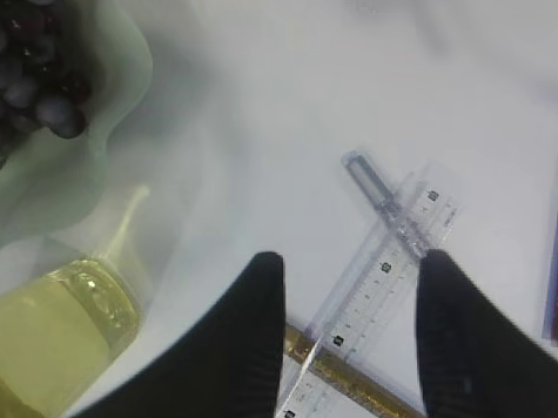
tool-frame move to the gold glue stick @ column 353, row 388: 3 mm right, 181 mm down and 161 mm forward.
